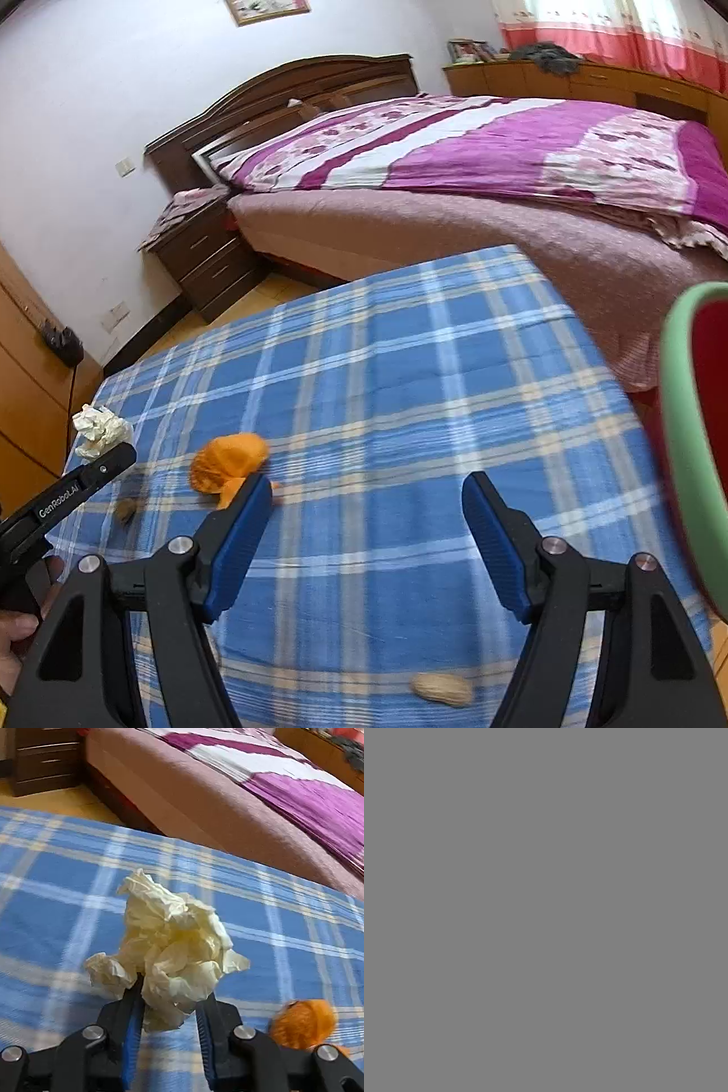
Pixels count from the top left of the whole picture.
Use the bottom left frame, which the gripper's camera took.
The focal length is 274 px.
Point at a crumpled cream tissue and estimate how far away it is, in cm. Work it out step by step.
Pixel: (176, 946)
Opposite edges: (127, 989), (204, 903)
Size in pixels = sqrt((204 - 127)^2 + (989 - 903)^2) = 115 px
Physical size: about 4.1 cm
Distance from the camera = focal length * physical size / size in pixels = 274 * 4.1 / 115 = 9.8 cm
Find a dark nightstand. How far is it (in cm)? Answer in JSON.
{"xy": [47, 746], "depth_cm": 112.9}
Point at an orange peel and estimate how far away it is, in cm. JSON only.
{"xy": [302, 1024], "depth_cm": 14.0}
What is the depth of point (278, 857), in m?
0.69
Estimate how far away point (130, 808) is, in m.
1.16
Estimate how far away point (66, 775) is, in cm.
132.9
